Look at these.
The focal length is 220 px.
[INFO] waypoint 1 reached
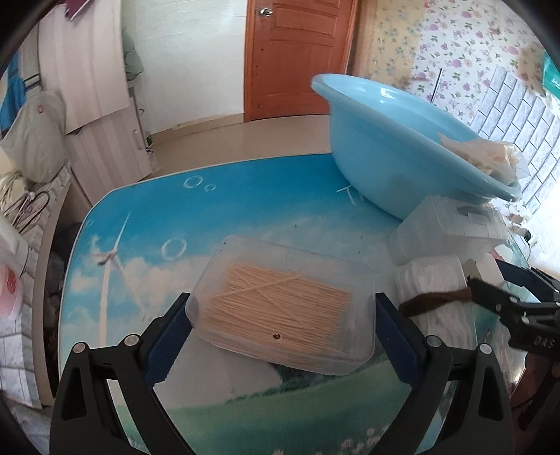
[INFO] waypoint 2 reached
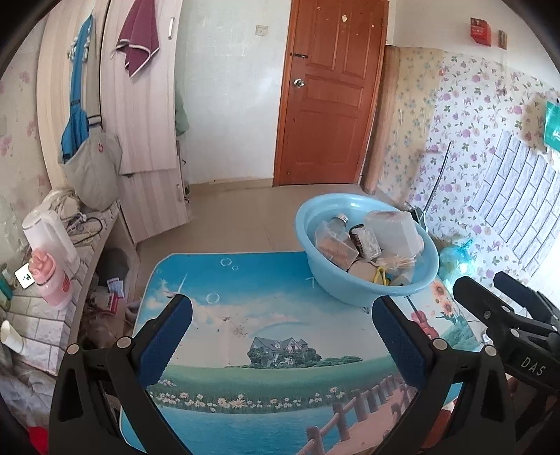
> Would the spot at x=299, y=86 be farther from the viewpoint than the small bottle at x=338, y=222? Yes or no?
Yes.
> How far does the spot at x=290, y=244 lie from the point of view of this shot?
1248 mm.
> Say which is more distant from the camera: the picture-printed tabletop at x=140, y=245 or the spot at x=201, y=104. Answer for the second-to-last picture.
The spot at x=201, y=104.
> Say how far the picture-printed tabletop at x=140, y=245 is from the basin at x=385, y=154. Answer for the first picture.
199 mm.
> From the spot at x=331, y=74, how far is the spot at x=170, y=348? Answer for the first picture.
285 mm.
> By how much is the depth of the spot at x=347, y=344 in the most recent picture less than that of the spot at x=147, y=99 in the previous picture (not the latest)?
688 mm.
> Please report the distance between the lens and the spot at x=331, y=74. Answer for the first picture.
195 mm.
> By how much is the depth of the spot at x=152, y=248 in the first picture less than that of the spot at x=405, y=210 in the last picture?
1422 mm.
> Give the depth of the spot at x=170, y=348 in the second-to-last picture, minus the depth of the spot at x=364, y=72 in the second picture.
-1225 mm.
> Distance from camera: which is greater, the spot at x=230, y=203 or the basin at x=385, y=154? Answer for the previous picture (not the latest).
The spot at x=230, y=203.
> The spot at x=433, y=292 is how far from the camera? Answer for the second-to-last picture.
102 mm.
